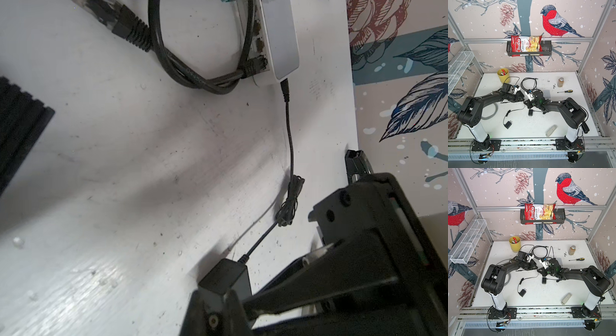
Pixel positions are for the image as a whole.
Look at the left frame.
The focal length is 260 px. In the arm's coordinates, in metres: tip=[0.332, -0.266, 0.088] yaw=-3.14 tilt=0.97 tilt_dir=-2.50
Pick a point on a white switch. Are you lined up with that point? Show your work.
White switch: pixel (274, 15)
Going straight down, the gripper lands at: (107, 258)
Gap right in the picture ≈ 0.145 m
Gap up in the picture ≈ 0.181 m
Picture right, in the arm's axes = (cos(yaw), sin(yaw)) = (cos(-3.14), sin(-3.14)) = (-1.000, -0.002)
Picture up, in the arm's axes = (-sin(yaw), cos(yaw)) = (0.002, -1.000)
Move = gap right * picture right + gap up * picture up = 0.145 * (-1.000, -0.002) + 0.181 * (0.002, -1.000) = (-0.145, -0.181) m
Goal = tip + move = (0.332, -0.266) + (-0.145, -0.181) = (0.187, -0.447) m
Distance to move = sqrt((-0.145)^2 + (-0.181)^2) = 0.232 m
Lined up (within 0.02 m)? 0.232 >= 0.02, so no
